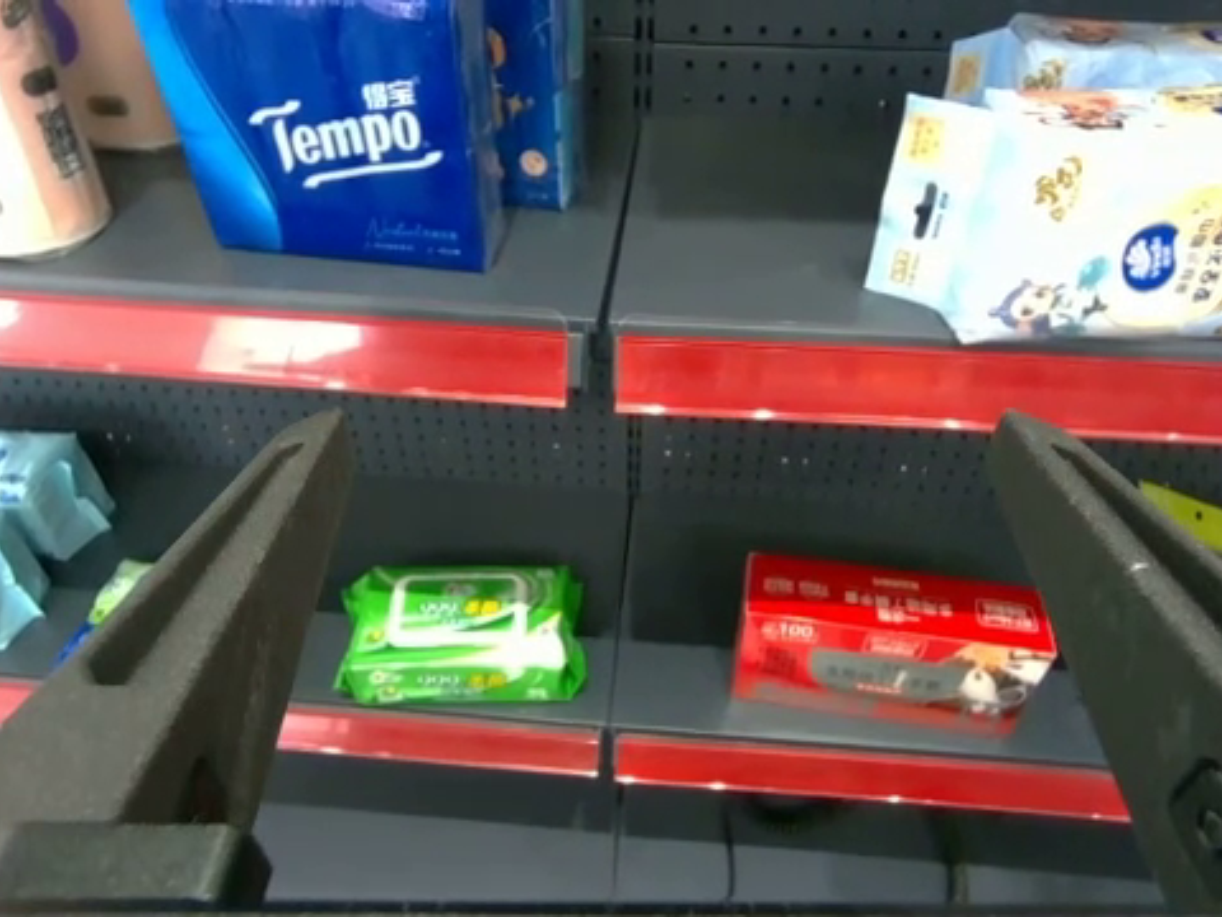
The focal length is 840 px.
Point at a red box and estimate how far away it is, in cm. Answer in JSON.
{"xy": [894, 645], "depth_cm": 63.8}
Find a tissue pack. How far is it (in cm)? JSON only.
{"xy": [327, 90], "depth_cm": 39.5}
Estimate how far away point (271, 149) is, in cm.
41.9
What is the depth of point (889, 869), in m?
0.943
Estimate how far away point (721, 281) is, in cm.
45.4
